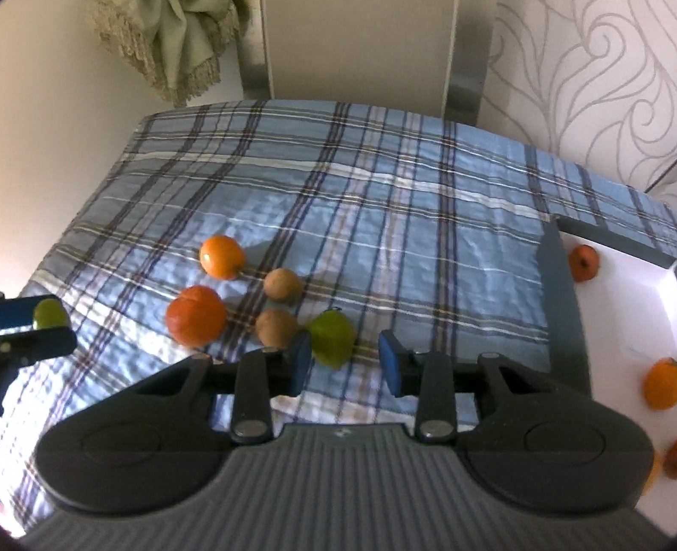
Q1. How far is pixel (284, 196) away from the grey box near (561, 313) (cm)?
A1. about 24.8 centimetres

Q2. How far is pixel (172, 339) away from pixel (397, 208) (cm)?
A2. about 21.0 centimetres

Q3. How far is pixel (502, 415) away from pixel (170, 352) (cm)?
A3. about 19.5 centimetres

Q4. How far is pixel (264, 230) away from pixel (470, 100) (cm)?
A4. about 35.2 centimetres

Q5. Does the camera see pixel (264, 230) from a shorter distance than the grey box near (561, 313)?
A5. no

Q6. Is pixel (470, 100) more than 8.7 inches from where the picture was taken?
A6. yes

